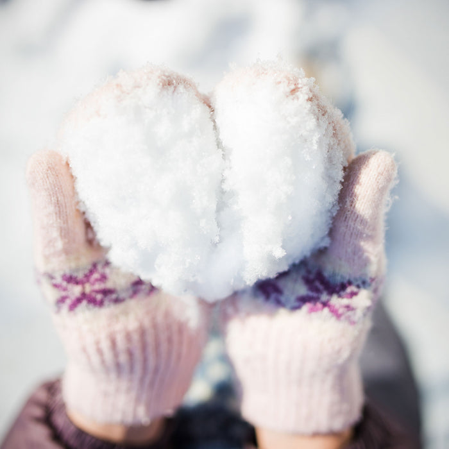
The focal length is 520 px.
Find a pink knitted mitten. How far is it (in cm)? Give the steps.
Location: (315, 318)
Endpoints: (269, 428), (383, 152)
Size in pixels = √((383 − 269)² + (428 − 152)²) = 299 px
Actual size ≈ 16.7 cm
Distance = focal length × actual size / size in pixels = 520 × 16.7 / 299 = 29.0 cm
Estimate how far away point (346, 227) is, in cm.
26.6
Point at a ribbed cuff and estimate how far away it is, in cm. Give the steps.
Location: (129, 361)
Endpoints: (63, 383), (206, 334)
Size in pixels = √((206 − 63)² + (383 − 334)²) = 151 px
Actual size ≈ 9.0 cm
Distance = focal length × actual size / size in pixels = 520 × 9.0 / 151 = 31.0 cm
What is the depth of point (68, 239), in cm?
27.7
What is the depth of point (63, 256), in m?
0.280
